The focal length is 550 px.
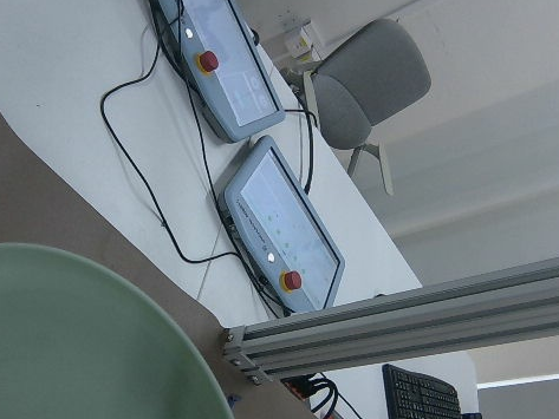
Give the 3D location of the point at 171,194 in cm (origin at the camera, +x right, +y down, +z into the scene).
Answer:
(-14.2, -2.0, 71.9)

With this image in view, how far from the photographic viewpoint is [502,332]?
0.454 metres

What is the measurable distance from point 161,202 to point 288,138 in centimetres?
34.3

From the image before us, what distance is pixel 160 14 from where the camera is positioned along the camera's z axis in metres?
0.808

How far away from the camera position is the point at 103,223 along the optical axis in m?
0.522

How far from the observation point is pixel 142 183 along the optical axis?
0.676 metres

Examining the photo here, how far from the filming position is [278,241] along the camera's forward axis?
2.737ft

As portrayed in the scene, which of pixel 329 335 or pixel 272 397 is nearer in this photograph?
pixel 329 335

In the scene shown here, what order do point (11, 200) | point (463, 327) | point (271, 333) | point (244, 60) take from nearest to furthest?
point (11, 200) < point (463, 327) < point (271, 333) < point (244, 60)

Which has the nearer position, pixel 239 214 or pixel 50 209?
pixel 50 209

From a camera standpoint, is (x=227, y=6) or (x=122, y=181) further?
(x=227, y=6)

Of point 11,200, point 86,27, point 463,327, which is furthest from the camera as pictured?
point 86,27

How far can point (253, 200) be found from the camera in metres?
0.824

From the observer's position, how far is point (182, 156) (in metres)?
0.764

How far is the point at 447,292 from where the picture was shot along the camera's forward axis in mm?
473

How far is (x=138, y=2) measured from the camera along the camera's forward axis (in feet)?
2.593

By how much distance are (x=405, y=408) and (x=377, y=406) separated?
86 mm

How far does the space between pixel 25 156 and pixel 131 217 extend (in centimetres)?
18.6

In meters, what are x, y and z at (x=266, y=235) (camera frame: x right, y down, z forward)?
(-0.020, 0.039, 0.819)

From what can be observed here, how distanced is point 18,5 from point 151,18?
224 mm

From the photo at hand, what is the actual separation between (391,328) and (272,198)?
1.310ft

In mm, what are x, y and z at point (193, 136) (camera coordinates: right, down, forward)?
(-125, -106, 792)

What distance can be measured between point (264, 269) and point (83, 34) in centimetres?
39.2
